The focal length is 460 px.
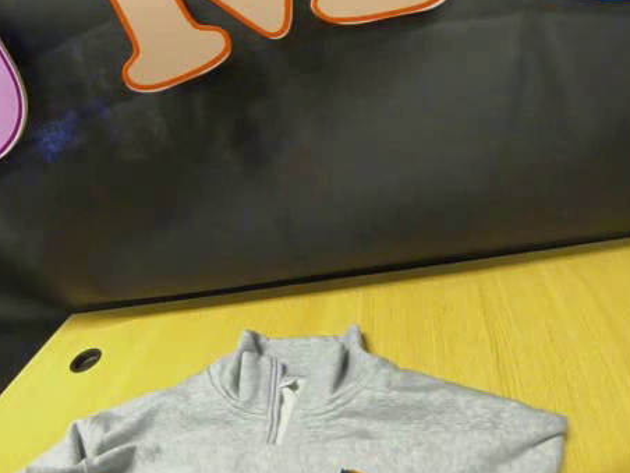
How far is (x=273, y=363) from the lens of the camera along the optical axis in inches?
17.64

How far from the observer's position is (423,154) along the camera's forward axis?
1.545 feet

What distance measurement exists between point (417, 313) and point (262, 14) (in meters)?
0.392

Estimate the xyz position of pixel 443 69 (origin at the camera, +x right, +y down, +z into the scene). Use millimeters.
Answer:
(142, -201, 431)

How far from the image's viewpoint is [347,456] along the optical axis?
0.309 m

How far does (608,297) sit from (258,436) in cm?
39.3

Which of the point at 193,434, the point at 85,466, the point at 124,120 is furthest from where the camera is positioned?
the point at 124,120

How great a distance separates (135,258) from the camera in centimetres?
56.8

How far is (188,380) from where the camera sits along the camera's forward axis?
0.441 metres

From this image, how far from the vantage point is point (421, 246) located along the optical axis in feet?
1.719

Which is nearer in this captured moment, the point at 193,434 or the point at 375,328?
the point at 193,434

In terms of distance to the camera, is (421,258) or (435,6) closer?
(435,6)

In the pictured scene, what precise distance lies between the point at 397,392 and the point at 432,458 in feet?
0.257

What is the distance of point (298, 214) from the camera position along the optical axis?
0.521 metres

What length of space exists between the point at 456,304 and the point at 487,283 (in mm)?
52

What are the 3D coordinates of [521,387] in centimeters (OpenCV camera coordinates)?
(18.6, 13.6, 33.8)

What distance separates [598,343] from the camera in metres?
0.352

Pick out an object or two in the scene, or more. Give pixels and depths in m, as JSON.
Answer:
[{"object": "grey zip-neck sweatshirt", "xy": [389, 440], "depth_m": 0.315}, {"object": "black cloth wall", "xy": [305, 147], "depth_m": 0.482}]
